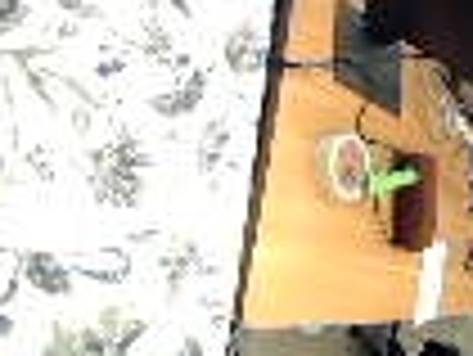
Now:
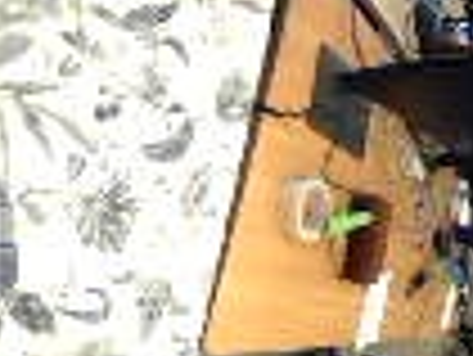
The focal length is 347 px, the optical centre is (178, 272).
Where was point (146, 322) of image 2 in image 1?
[171, 283]
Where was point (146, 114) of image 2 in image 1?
[151, 68]
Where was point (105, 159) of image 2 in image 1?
[112, 115]
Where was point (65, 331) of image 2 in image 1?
[83, 292]
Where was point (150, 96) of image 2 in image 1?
[154, 51]
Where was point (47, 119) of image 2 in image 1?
[49, 79]
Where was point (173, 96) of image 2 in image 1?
[178, 49]
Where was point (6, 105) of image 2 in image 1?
[9, 69]
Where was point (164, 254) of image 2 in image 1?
[184, 210]
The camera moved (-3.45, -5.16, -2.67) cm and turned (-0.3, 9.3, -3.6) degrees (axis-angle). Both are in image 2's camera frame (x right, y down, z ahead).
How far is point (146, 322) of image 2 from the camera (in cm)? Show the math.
Same point in image 1: (171, 283)
Lens distortion: small
Without the rotation = (171, 283) rotated by (0.3, -9.3, 3.6) degrees = (113, 279)
Parallax in y = 279 - 322 = -43 px
Pixels from centre = 279 - 272 = 7 px
Depth = (focal length × move down - pixels from centre × move ahead) / parallax = (347 × (-5.16) - 7 × (-2.67)) / (-43) = (-1790.52 - (-18.69)) / (-43) = -1771.83 / (-43) = 41.2 cm
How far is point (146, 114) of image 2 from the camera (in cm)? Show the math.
Same point in image 1: (151, 68)
Lens distortion: too large to triangulate
Depth by eye ≈ 35.6 cm
